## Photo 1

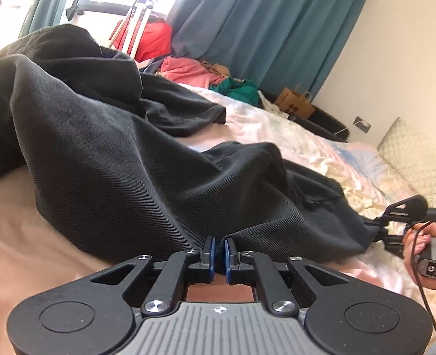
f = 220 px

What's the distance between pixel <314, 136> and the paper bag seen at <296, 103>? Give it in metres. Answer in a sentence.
I'd say 0.97 m.
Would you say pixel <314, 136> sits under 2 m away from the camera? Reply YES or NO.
YES
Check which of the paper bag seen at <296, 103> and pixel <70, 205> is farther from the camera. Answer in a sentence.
The paper bag seen at <296, 103> lies farther out.
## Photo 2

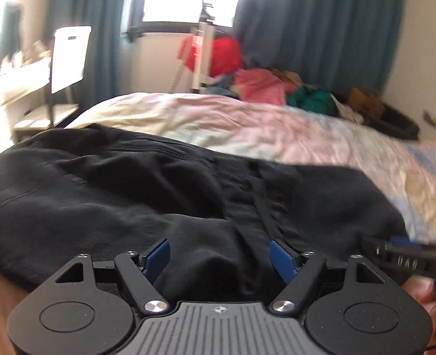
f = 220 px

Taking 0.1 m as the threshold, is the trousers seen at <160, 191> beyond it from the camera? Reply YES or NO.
YES
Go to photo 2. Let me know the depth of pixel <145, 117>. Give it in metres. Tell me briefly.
0.43 m, roughly.
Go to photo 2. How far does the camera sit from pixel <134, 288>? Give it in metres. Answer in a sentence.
It's 0.07 m away.
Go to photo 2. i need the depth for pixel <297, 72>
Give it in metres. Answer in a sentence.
The camera is 1.55 m from pixel <297, 72>.
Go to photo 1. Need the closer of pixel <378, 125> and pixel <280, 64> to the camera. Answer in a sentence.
Pixel <378, 125> is closer to the camera.
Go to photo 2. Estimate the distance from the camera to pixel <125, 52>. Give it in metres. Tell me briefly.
Roughly 1.41 m.
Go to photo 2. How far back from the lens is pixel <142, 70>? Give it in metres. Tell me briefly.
Estimated at 1.51 m.
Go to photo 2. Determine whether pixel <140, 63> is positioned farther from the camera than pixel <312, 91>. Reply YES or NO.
YES
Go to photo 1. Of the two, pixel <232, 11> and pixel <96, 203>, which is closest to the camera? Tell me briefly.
Pixel <96, 203>, by the look of it.
